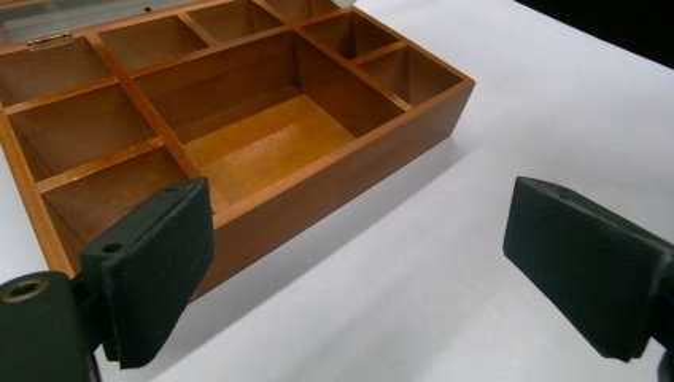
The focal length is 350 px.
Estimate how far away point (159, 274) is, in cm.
7.0
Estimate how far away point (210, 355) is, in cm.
16.4
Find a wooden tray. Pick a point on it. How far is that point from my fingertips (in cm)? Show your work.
Where the fingertips would meet: at (367, 197), depth ≈ 11.2 cm
Wooden tray: at (272, 96), depth ≈ 28.6 cm
Ahead = object depth - fingertip depth = 28.6 - 11.2 = 17.4 cm
Right of the fingertips ≈ -6.3 cm
Down from the fingertips ≈ -8.1 cm
Distance = √(ahead² + right² + down²) = √(17.4² + (-6.3)² + (-8.1)²) = 20.2 cm
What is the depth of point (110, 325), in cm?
6.2
